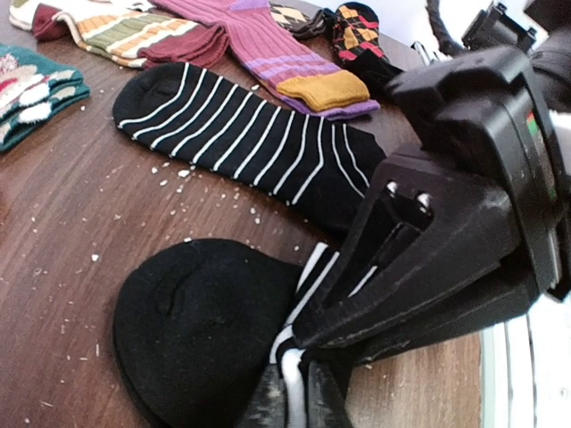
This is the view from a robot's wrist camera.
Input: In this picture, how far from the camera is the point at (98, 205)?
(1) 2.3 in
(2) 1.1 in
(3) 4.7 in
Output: 3
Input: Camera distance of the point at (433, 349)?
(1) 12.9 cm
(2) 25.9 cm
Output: 1
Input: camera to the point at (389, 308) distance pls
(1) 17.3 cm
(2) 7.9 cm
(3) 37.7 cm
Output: 2
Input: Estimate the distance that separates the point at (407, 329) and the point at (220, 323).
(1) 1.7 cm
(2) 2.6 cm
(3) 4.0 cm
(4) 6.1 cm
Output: 4
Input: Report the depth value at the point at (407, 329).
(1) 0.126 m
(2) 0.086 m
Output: 2
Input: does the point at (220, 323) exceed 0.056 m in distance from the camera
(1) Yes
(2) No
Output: 1
